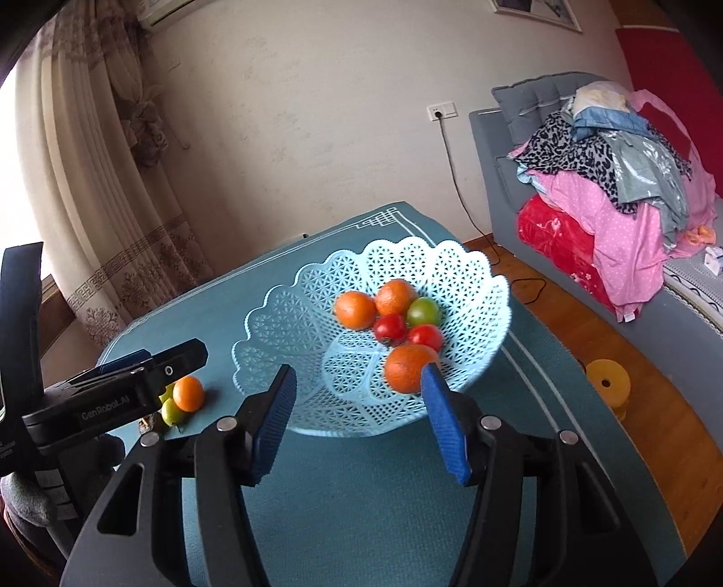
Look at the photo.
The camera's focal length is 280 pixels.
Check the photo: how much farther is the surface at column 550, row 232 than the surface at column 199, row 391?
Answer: 81.4 centimeters
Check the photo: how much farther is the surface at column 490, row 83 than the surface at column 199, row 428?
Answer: 94.9 centimeters
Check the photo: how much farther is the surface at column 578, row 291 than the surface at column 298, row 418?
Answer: 84.7 centimeters
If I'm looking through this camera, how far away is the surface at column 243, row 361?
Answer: 20.1 centimeters
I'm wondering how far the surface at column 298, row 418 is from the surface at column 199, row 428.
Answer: 15.6 centimeters
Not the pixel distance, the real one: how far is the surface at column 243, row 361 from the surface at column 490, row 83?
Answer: 190.7 centimeters
